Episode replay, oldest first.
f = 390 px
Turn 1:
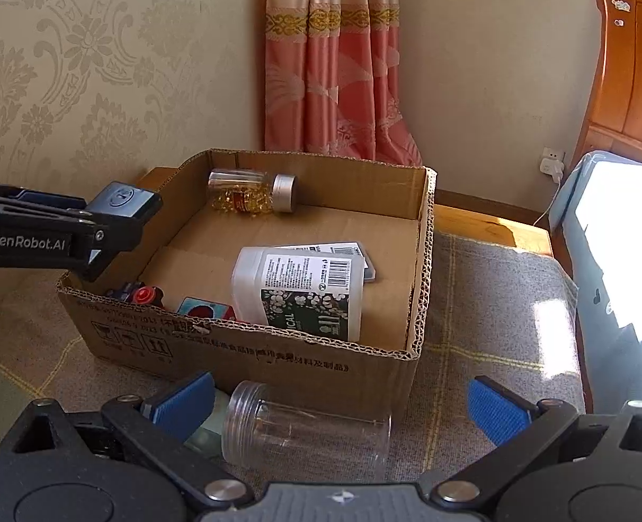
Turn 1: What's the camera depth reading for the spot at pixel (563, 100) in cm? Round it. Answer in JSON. {"result_cm": 111}
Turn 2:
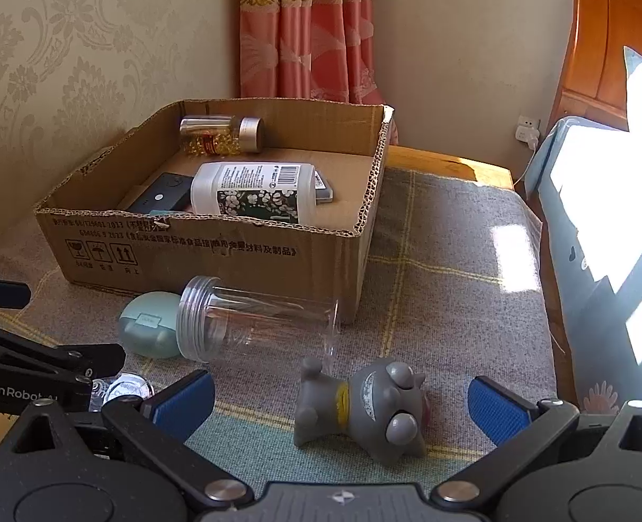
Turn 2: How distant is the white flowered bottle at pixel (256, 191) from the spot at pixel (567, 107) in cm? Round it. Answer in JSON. {"result_cm": 121}
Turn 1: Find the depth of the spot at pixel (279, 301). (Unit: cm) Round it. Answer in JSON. {"result_cm": 24}
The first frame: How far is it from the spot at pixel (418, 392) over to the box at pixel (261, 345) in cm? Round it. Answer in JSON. {"result_cm": 12}
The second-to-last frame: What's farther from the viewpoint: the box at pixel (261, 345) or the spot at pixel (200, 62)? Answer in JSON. {"result": "spot at pixel (200, 62)"}
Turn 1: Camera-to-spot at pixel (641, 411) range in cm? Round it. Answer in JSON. {"result_cm": 6}
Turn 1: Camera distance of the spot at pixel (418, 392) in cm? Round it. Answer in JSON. {"result_cm": 26}
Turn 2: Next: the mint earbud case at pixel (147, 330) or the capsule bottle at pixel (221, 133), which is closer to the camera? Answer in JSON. {"result": "mint earbud case"}
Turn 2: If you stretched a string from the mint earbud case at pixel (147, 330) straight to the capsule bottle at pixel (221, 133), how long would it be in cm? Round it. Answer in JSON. {"result_cm": 25}
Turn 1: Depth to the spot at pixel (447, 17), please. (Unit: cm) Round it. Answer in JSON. {"result_cm": 108}
